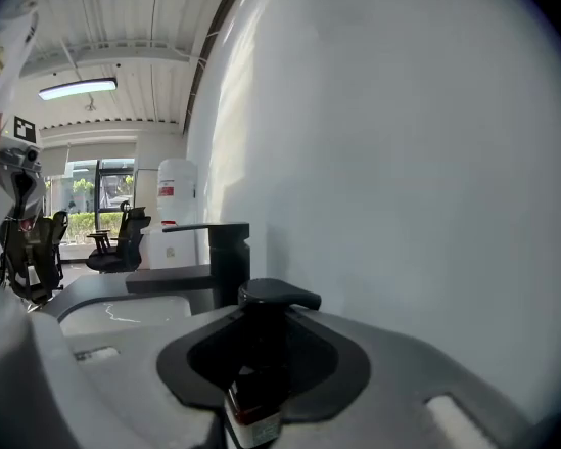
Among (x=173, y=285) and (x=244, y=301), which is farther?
(x=173, y=285)

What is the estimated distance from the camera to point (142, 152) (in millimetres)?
2173

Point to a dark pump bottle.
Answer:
(256, 408)

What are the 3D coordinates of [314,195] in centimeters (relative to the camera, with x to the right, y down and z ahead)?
(3.1, -2.7, 14.2)

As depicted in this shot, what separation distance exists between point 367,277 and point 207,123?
85.5 centimetres

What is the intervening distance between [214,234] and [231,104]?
38.0cm

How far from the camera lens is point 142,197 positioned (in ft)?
6.947

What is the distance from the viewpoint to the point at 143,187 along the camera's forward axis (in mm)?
2138

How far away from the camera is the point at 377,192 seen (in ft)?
0.314

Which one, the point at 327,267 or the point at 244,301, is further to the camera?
the point at 327,267

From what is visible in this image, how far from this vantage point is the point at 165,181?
795mm

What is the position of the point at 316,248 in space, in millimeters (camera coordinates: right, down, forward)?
(33, 22, 141)

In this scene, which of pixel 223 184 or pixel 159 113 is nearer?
pixel 223 184

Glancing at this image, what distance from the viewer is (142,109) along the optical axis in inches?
69.69

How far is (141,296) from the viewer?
26.7 cm

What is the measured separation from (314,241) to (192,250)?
959 millimetres

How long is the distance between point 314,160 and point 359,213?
0.218 ft

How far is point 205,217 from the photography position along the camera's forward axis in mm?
606
